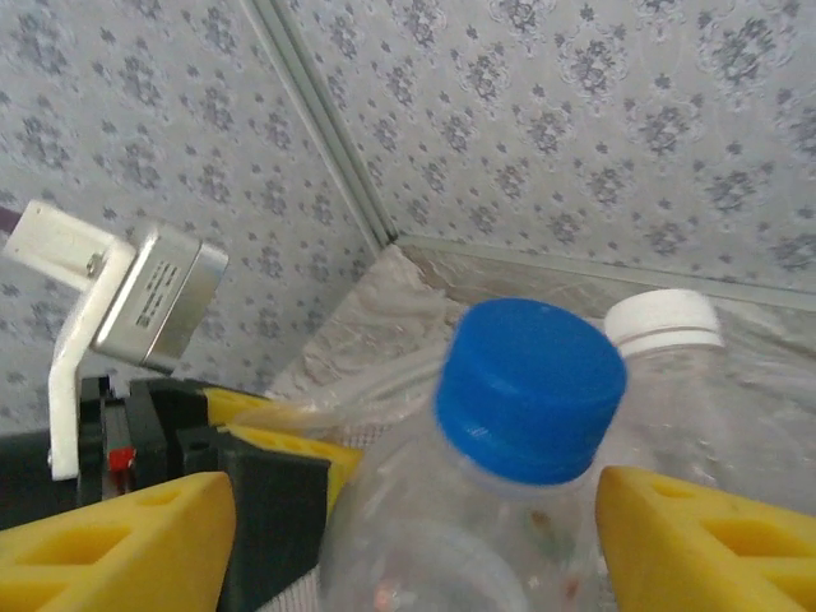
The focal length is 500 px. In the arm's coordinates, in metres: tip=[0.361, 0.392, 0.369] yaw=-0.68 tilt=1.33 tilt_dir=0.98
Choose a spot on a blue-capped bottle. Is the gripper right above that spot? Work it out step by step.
Blue-capped bottle: at (529, 389)
Going straight down, the gripper lands: below the picture
Offset right in the picture ≈ 0.026 m
Offset up in the picture ≈ 0.001 m
Picture right, in the arm's axes = (cos(yaw), sin(yaw)) = (cos(-0.68), sin(-0.68)) = (0.778, -0.629)
Picture up, in the arm's axes = (-sin(yaw), cos(yaw)) = (0.629, 0.778)
Move = offset right · picture right + offset up · picture up = 0.026 · (0.778, -0.629) + 0.001 · (0.629, 0.778) = (0.021, -0.016) m
Target = tip + move = (0.361, 0.392) + (0.021, -0.016) = (0.382, 0.376) m
Length of the move = √(0.021² + (-0.016)²) = 0.026 m
Lined up (within 0.02 m)? 0.026 ≥ 0.02, so no
